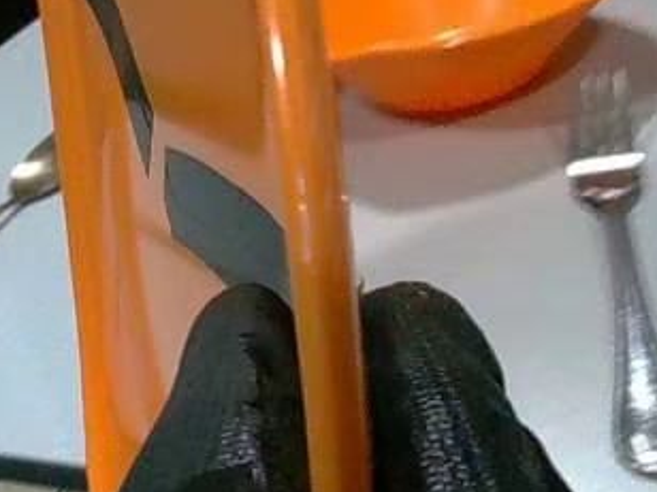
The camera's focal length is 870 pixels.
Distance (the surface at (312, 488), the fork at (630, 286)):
243 mm
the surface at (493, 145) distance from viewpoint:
380 mm
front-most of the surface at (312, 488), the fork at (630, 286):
The surface at (312, 488)
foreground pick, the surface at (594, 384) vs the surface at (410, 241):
The surface at (594, 384)
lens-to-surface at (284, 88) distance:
64 mm
